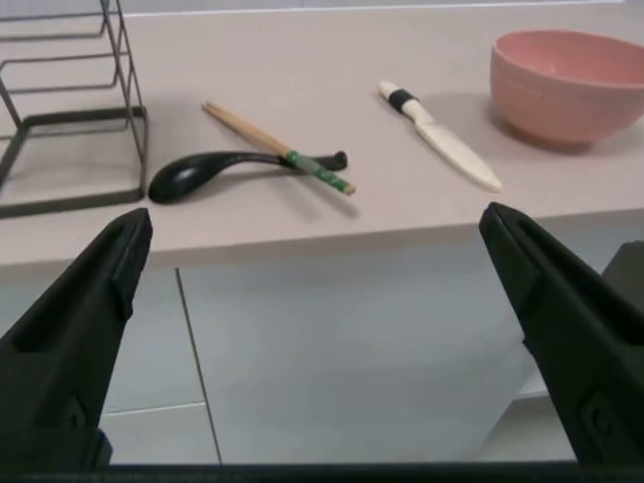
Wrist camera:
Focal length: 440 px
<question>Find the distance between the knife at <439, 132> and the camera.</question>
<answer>41.6 cm</answer>
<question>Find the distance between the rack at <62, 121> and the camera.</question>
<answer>42.0 cm</answer>
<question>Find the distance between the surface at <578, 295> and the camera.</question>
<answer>9.7 cm</answer>
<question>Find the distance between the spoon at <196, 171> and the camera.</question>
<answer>33.0 cm</answer>
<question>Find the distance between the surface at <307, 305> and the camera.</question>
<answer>37.4 cm</answer>
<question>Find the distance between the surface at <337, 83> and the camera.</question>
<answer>52.4 cm</answer>
